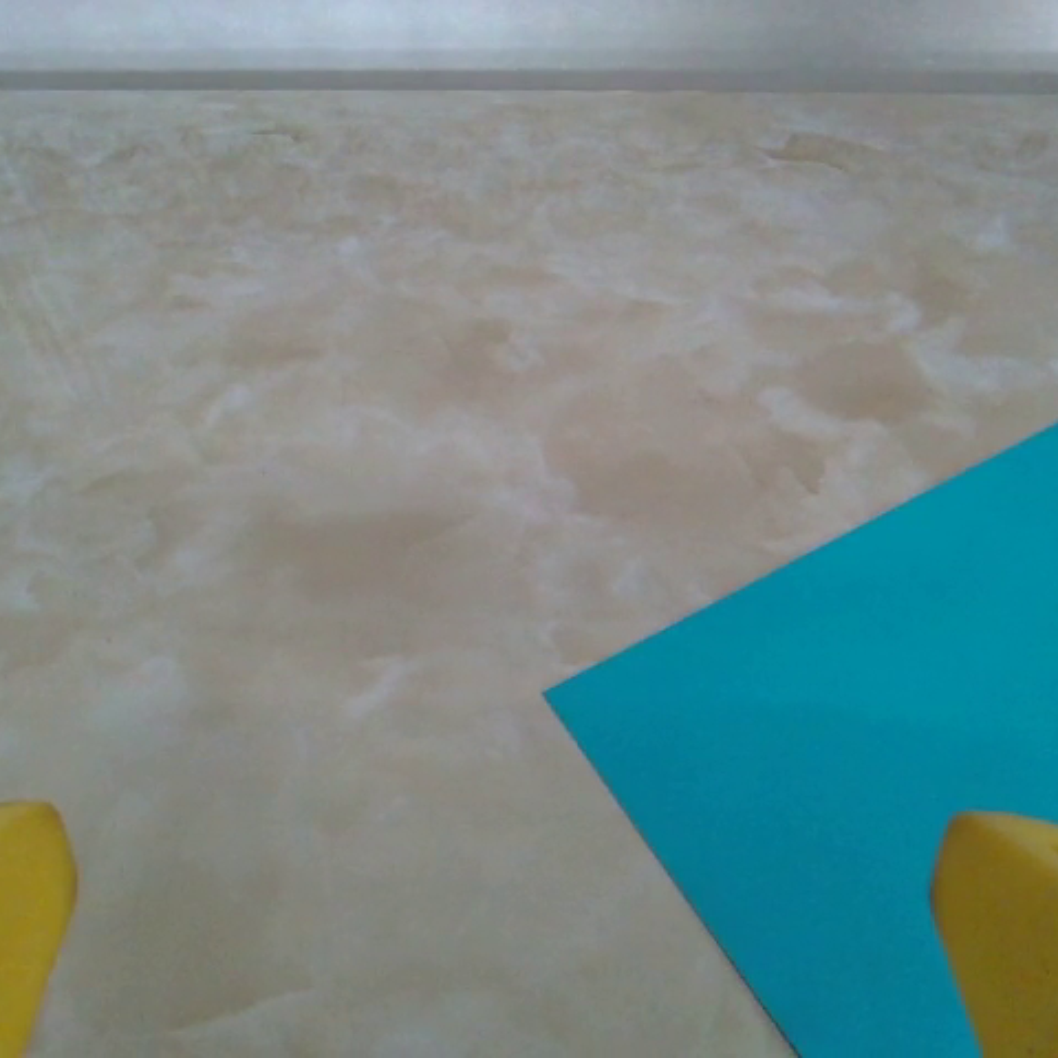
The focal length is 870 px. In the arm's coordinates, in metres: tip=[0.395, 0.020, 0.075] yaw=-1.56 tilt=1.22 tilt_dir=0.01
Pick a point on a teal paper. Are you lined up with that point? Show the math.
Teal paper: at (999, 644)
Going straight down, the gripper lands at: (495, 1021)
Offset right in the picture ~ 0.109 m
Offset up in the picture ~ 0.073 m
Picture right, in the arm's axes = (cos(yaw), sin(yaw)) = (cos(-1.56), sin(-1.56)) = (0.011, -1.000)
Picture up, in the arm's axes = (-sin(yaw), cos(yaw)) = (1.000, 0.011)
Move = offset right * picture right + offset up * picture up = 0.109 * (0.011, -1.000) + 0.073 * (1.000, 0.011) = (0.074, -0.108) m
New position = tip + move = (0.395, 0.020) + (0.074, -0.108) = (0.469, -0.088) m
Length of the move = sqrt(0.074**2 + (-0.108)**2) = 0.131 m
Lined up (within 0.02 m)? 0.131 >= 0.02, so no
